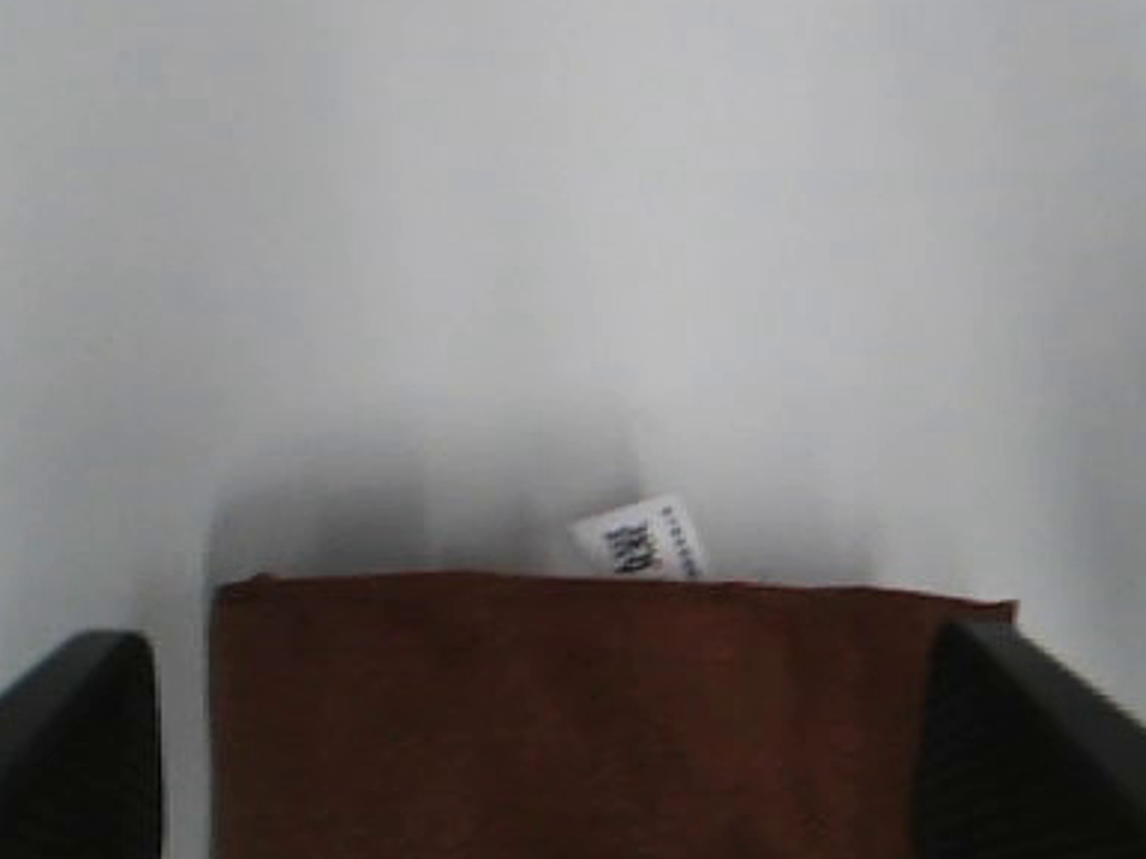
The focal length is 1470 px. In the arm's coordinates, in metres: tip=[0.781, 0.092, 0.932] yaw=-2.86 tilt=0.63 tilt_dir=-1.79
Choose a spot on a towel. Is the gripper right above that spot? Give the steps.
Towel: at (559, 839)
Where the gripper would land: (239, 666)
Error right in the image ≈ 0.054 m
Error up in the image ≈ -0.028 m
Image right, in the arm's axes = (cos(yaw), sin(yaw)) = (cos(-2.86), sin(-2.86)) = (-0.961, -0.278)
Image up, in the arm's axes = (-sin(yaw), cos(yaw)) = (0.278, -0.961)
Move = error right × image right + error up × image up = 0.054 × (-0.961, -0.278) + (-0.028) × (0.278, -0.961) = (-0.060, 0.012) m
New position = tip + move = (0.781, 0.092) + (-0.060, 0.012) = (0.721, 0.104) m
Length of the move = √((-0.060)² + 0.012²) = 0.061 m
Lined up (within 0.02 m)? 0.061 ≥ 0.02, so no
